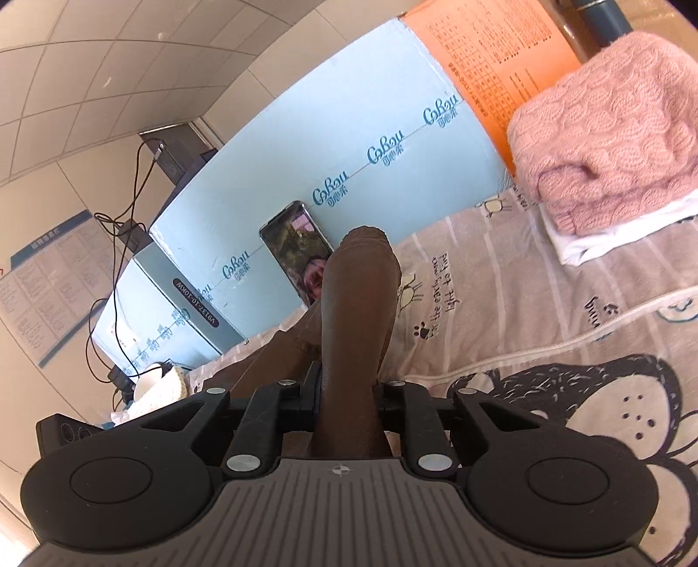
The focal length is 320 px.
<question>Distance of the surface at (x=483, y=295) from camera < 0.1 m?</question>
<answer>no</answer>
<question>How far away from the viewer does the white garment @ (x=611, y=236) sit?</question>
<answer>17.2 cm</answer>
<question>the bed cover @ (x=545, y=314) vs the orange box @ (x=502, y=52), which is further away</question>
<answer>the orange box</answer>
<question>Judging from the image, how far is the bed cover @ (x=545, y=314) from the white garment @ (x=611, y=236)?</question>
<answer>8.1 cm</answer>
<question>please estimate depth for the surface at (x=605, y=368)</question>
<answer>12.8 cm</answer>
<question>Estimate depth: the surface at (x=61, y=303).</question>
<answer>169.6 cm</answer>
